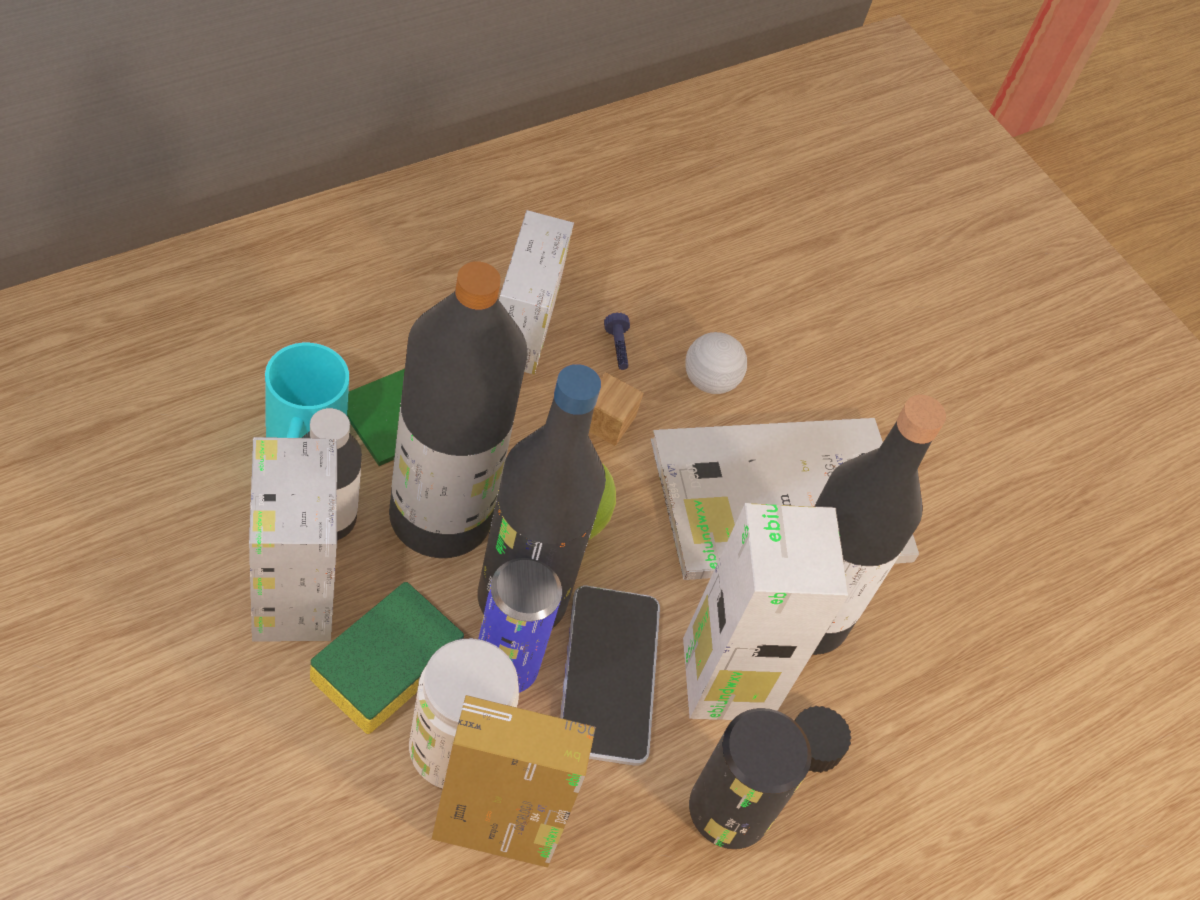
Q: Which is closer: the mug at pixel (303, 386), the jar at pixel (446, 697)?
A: the jar
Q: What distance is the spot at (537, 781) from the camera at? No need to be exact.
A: about 3 ft
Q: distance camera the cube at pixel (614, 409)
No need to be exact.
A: about 5 ft
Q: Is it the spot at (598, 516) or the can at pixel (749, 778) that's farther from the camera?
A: the spot at (598, 516)
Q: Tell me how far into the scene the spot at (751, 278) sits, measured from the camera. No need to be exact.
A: about 5 ft
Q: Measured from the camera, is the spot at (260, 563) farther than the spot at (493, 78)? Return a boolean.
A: false
